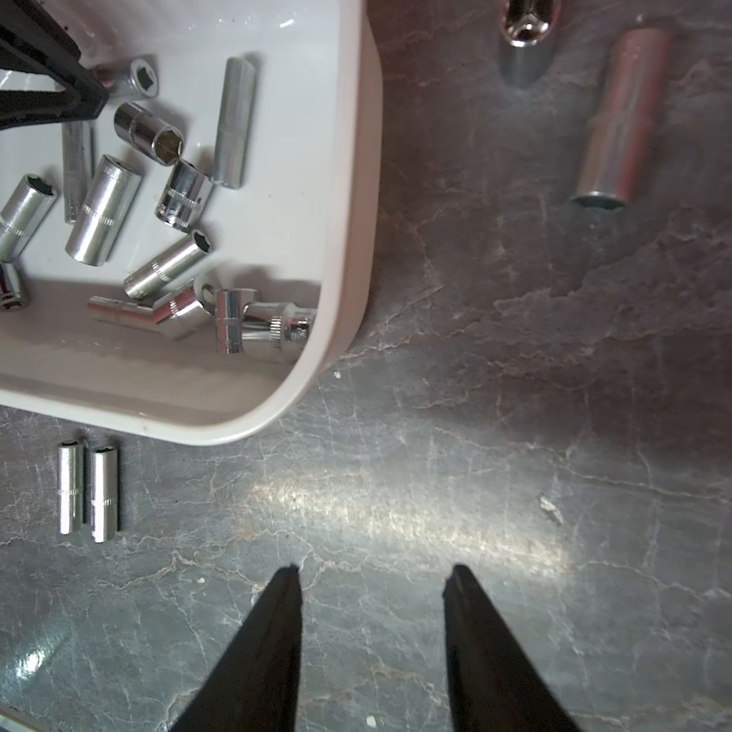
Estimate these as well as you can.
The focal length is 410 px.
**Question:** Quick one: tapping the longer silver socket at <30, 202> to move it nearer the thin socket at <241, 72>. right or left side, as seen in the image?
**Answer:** left

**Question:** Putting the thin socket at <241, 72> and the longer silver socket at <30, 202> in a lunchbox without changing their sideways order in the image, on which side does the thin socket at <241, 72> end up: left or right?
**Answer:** right

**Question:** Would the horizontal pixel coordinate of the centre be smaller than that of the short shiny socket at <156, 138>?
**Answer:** no

